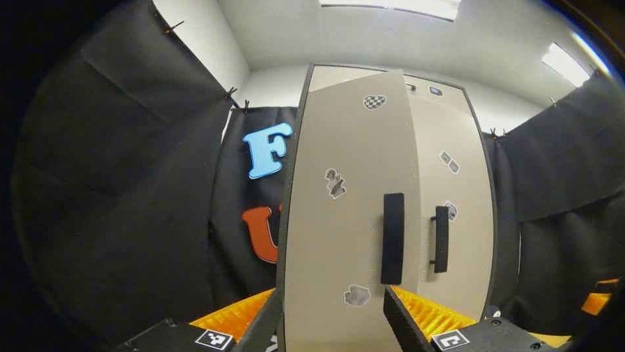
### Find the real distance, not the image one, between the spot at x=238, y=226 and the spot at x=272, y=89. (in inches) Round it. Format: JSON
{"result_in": 62}

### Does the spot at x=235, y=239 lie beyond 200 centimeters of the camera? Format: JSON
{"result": false}

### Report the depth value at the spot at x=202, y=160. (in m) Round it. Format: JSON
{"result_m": 0.88}

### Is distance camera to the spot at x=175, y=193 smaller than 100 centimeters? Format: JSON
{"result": true}

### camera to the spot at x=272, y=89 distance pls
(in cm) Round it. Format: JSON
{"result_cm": 190}

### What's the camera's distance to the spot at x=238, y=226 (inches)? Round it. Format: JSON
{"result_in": 36}

